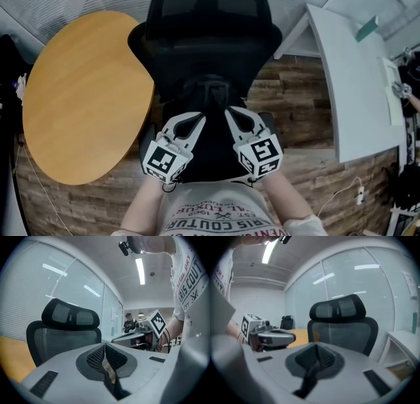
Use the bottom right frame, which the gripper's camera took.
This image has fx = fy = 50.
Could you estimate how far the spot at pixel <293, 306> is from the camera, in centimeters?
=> Around 157.7 cm.
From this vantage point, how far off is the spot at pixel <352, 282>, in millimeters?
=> 542 mm, roughly.
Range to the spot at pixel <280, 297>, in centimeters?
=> Roughly 205.0 cm from the viewpoint.
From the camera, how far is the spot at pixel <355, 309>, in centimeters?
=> It's 20.6 cm away.
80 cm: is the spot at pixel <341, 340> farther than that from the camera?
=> No.
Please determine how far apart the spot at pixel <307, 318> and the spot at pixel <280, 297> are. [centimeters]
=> approx 202.9 cm
